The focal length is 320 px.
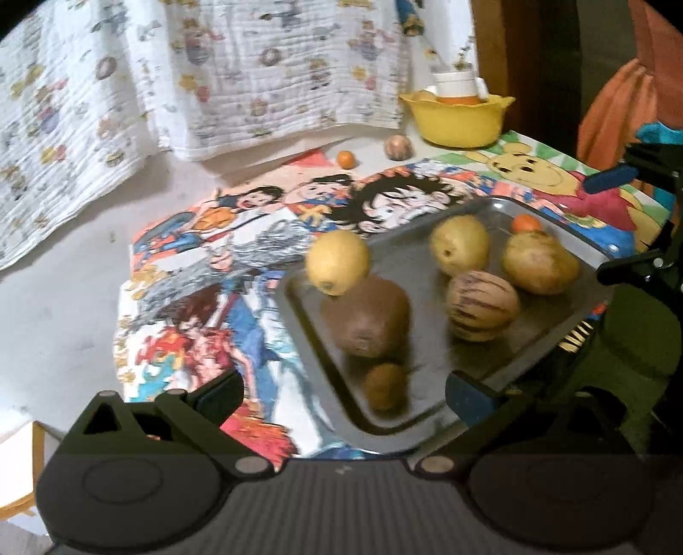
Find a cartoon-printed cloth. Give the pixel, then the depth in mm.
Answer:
(200, 273), 344 mm

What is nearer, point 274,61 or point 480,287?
point 480,287

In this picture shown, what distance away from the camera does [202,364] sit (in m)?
0.247

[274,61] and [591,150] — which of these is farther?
[591,150]

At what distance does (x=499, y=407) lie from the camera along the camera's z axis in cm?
9.3

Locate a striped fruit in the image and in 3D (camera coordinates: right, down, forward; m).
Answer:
[399,147], at (0.094, -0.255, 0.496)

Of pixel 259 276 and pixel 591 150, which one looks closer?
pixel 259 276

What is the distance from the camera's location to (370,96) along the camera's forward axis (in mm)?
502

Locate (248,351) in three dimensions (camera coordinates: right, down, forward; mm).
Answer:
(-81, 47, 256)

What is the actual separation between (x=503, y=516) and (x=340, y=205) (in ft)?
1.349

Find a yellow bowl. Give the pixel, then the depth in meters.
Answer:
(459, 119), 0.460 meters

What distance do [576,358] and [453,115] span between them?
1.458 feet

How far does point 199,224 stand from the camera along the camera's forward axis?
44.7 cm

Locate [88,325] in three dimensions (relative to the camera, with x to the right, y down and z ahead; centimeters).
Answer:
(-51.9, 6.0, 48.2)

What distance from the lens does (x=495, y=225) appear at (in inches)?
12.86

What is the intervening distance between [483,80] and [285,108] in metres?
0.442

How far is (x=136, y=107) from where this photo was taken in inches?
13.26

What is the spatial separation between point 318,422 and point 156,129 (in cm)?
47.6

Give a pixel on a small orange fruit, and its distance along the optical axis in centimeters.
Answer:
[345, 159], 50.3 centimeters

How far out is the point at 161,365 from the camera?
0.244m

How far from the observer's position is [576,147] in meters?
0.587
